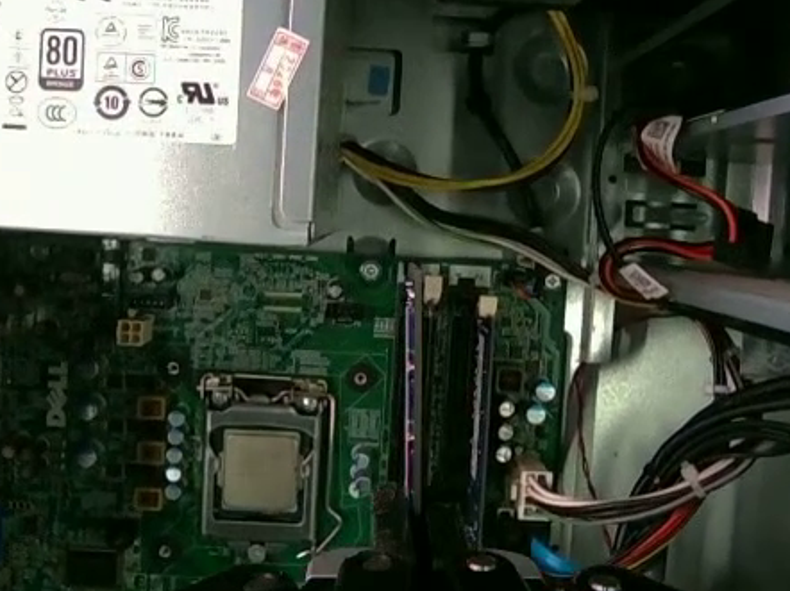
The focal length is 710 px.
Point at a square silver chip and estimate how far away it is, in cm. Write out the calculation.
Position in the image: (261, 472)
Edge pixels: (258, 514), (260, 430)
Apparent size = √((260 - 258)² + (514 - 430)²) = 84 px
Physical size ≈ 3.4 cm
Depth = focal length × physical size / apparent size = 710 × 3.4 / 84 = 28.7 cm
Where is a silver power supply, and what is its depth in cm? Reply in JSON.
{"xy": [54, 34], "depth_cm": 13.8}
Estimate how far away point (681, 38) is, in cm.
23.6
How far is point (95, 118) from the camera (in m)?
0.14
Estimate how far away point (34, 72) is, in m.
0.14
